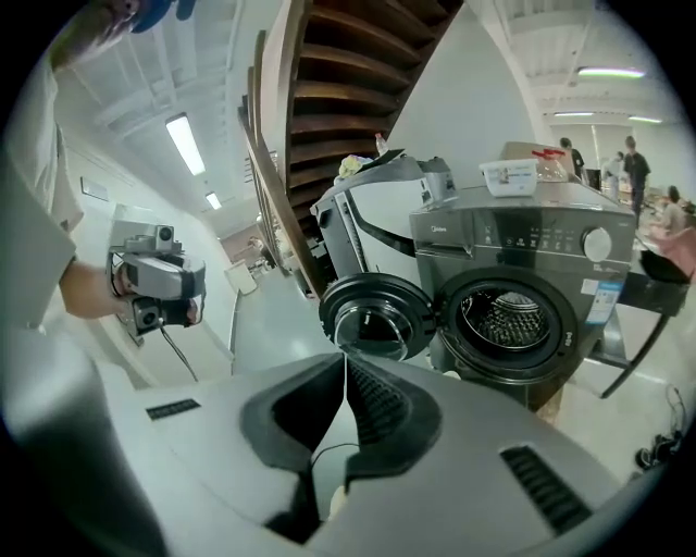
Guess how far the spot at [298, 308] is from the lens. Answer: Depth: 87.9 inches.
So how far is the spot at [211, 199] from the spot at [435, 321]? Answer: 167.6 inches or so.
What's the distance from my viewpoint to the spot at [301, 131]? Answer: Looks like 38.5 inches.
